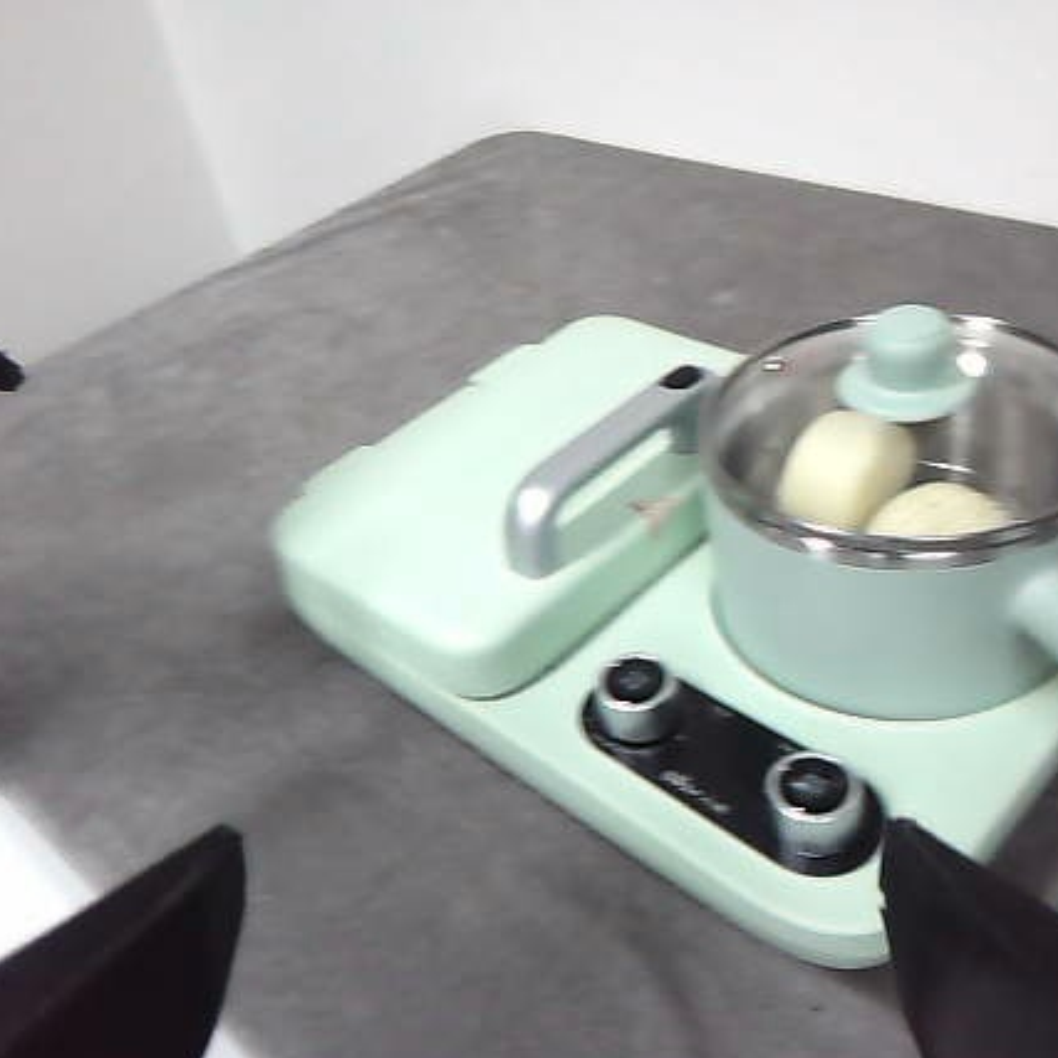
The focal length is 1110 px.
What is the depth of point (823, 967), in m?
0.426
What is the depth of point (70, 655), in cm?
63.3
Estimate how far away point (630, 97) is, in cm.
104.3
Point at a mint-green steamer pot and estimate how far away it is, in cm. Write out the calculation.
Position in the image: (868, 625)
Opposite edges: (887, 717), (953, 319)
Span in the image = √((953 - 887)² + (717 - 319)²) = 403 px
Physical span ≈ 15.2 cm
Distance from the camera = focal length × physical span / span in the image = 1110 × 15.2 / 403 = 41.9 cm
